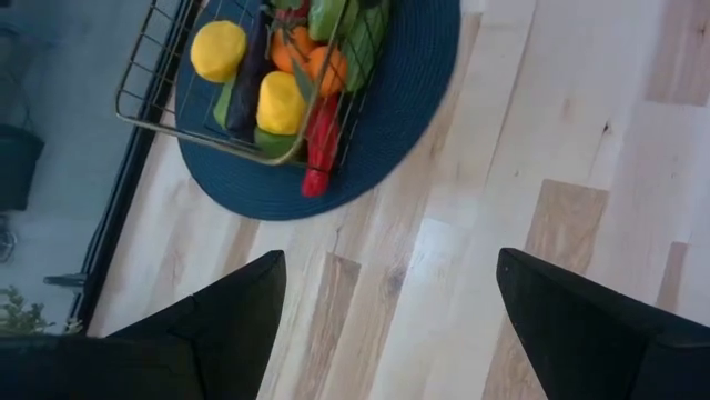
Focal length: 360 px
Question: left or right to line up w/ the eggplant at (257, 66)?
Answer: Left.

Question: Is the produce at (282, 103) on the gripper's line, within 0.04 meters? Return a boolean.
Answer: False

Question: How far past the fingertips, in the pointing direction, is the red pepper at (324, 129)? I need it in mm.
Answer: 252 millimeters.

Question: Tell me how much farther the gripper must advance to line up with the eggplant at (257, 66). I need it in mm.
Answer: 298 millimeters.

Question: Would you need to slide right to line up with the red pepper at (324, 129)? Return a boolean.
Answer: False

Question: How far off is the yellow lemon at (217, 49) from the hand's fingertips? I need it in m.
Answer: 0.342 meters.

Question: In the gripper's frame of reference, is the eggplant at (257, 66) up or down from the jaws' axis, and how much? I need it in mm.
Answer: Up by 63 millimeters.

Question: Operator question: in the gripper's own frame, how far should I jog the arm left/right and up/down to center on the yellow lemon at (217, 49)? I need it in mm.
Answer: Left by 153 millimeters, up by 79 millimeters.

